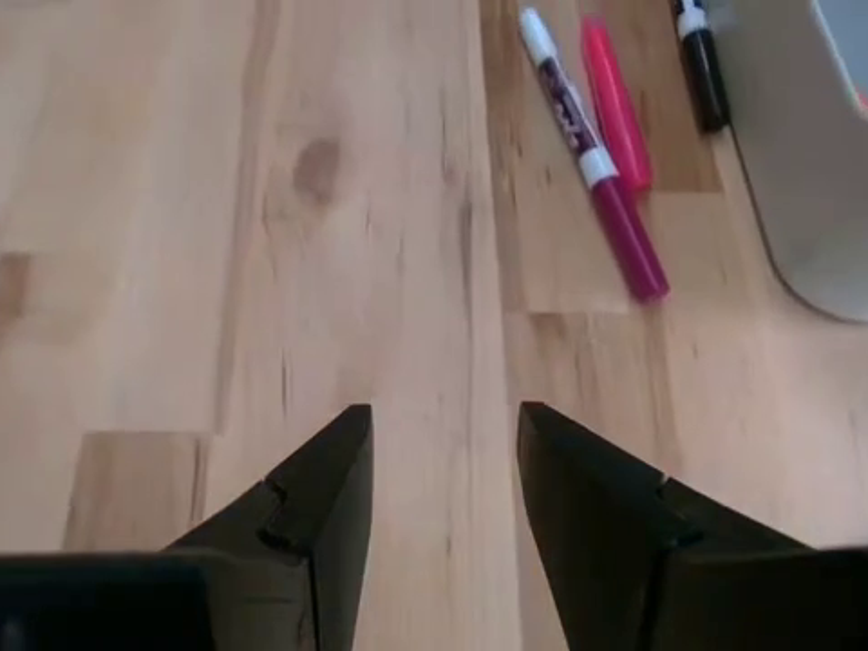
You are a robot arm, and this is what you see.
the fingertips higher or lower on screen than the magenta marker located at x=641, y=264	Lower
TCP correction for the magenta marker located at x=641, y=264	Right by 7.2 cm; up by 0.6 cm
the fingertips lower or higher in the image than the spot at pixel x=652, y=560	Higher
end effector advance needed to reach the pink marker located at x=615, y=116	14.2 cm
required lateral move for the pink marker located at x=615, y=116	Right
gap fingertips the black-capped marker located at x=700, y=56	21.2 cm
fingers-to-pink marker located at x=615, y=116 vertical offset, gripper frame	Up by 5.3 cm
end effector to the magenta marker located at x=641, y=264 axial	9.6 cm
